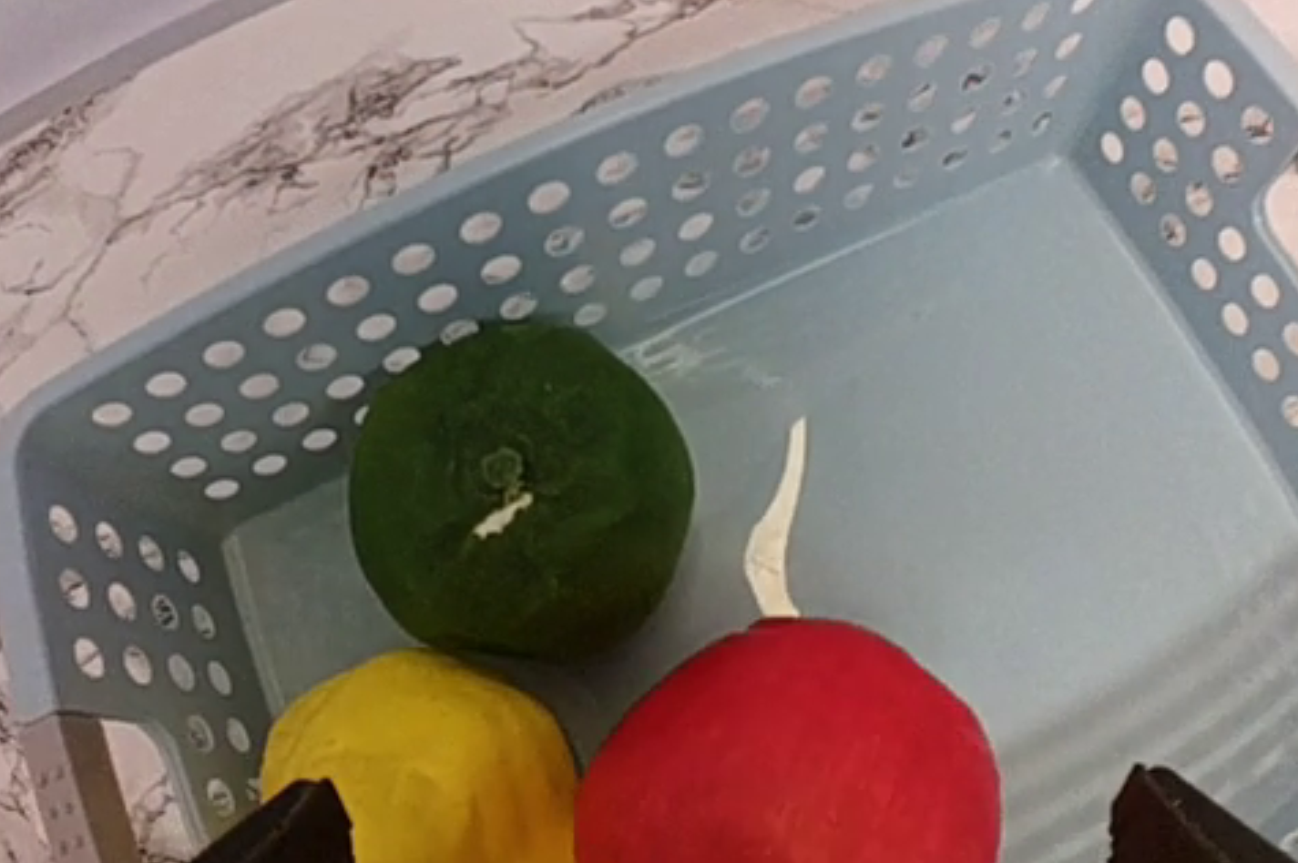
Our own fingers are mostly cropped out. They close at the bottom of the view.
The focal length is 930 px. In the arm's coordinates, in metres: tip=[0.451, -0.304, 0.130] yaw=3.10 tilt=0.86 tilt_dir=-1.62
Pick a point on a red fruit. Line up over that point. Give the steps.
Red fruit: pixel (793, 807)
Spot straight below the gripper: (732, 821)
Error right in the picture ≈ 0.009 m
Error up in the picture ≈ 0.002 m
Picture right, in the arm's axes = (cos(yaw), sin(yaw)) = (cos(3.10), sin(3.10)) = (-0.999, 0.042)
Picture up, in the arm's axes = (-sin(yaw), cos(yaw)) = (-0.042, -0.999)
Move = error right · picture right + error up · picture up = 0.009 · (-0.999, 0.042) + 0.002 · (-0.042, -0.999) = (-0.009, -0.002) m
New position = tip + move = (0.451, -0.304) + (-0.009, -0.002) = (0.442, -0.306) m
Length of the move = √((-0.009)² + (-0.002)²) = 0.009 m
Lined up to begin with (within 0.02 m)? 0.009 < 0.02, so yes
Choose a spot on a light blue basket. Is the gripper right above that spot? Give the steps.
Light blue basket: pixel (952, 230)
Spot straight below the gripper: (732, 821)
Error right in the picture ≈ 0.064 m
Error up in the picture ≈ 0.148 m
Picture right, in the arm's axes = (cos(yaw), sin(yaw)) = (cos(3.10), sin(3.10)) = (-0.999, 0.042)
Picture up, in the arm's axes = (-sin(yaw), cos(yaw)) = (-0.042, -0.999)
Move = error right · picture right + error up · picture up = 0.064 · (-0.999, 0.042) + 0.148 · (-0.042, -0.999) = (-0.070, -0.145) m
New position = tip + move = (0.451, -0.304) + (-0.070, -0.145) = (0.381, -0.449) m
Length of the move = √((-0.070)² + (-0.145)²) = 0.161 m
Lined up (within 0.02 m)? 0.161 ≥ 0.02, so no
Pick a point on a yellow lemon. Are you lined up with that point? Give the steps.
Yellow lemon: pixel (452, 771)
Spot straight below the gripper: (732, 821)
Error right in the picture ≈ -0.050 m
Error up in the picture ≈ 0.006 m
Picture right, in the arm's axes = (cos(yaw), sin(yaw)) = (cos(3.10), sin(3.10)) = (-0.999, 0.042)
Picture up, in the arm's axes = (-sin(yaw), cos(yaw)) = (-0.042, -0.999)
Move = error right · picture right + error up · picture up = -0.050 · (-0.999, 0.042) + 0.006 · (-0.042, -0.999) = (0.050, -0.008) m
New position = tip + move = (0.451, -0.304) + (0.050, -0.008) = (0.501, -0.312) m
Length of the move = √(0.050² + (-0.008)²) = 0.051 m
Lined up (within 0.02 m)? 0.051 ≥ 0.02, so no
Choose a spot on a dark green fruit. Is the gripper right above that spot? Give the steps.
Dark green fruit: pixel (520, 492)
Spot straight below the gripper: (732, 821)
Error right in the picture ≈ -0.040 m
Error up in the picture ≈ 0.059 m
Picture right, in the arm's axes = (cos(yaw), sin(yaw)) = (cos(3.10), sin(3.10)) = (-0.999, 0.042)
Picture up, in the arm's axes = (-sin(yaw), cos(yaw)) = (-0.042, -0.999)
Move = error right · picture right + error up · picture up = -0.040 · (-0.999, 0.042) + 0.059 · (-0.042, -0.999) = (0.037, -0.061) m
New position = tip + move = (0.451, -0.304) + (0.037, -0.061) = (0.488, -0.365) m
Length of the move = √(0.037² + (-0.061)²) = 0.071 m
Lined up (within 0.02 m)? 0.071 ≥ 0.02, so no
